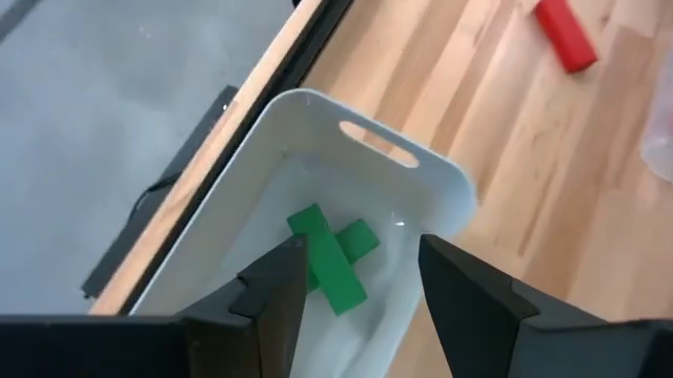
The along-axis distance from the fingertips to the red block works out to twenty-six centimetres.
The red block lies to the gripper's right.
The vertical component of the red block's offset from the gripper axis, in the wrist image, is ten centimetres up.
